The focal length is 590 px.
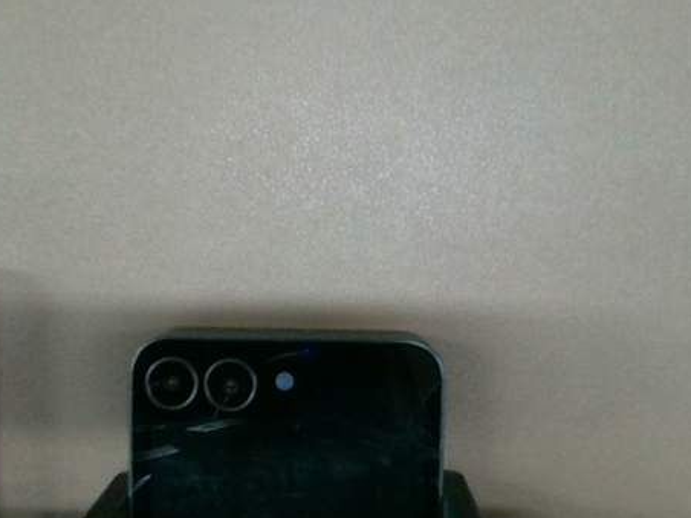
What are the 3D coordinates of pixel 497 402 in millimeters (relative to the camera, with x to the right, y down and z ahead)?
(38, 36, 147)

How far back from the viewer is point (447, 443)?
5.77 inches

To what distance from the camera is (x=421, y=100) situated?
14.6cm

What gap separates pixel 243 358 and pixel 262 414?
0.013m

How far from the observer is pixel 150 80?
14.4cm

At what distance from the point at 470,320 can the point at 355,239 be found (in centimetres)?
3.5

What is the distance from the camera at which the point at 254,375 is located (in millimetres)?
125

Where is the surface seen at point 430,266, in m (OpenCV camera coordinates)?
(0.021, 0.002, 0.146)

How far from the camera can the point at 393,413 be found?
128mm

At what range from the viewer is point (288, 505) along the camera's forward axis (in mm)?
126

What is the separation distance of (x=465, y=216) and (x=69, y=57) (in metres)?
0.105

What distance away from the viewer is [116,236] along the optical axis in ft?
0.474

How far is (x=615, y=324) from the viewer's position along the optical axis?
0.483ft

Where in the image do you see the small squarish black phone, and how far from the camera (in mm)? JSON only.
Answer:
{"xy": [285, 486], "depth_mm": 126}

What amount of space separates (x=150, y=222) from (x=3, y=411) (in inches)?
2.40
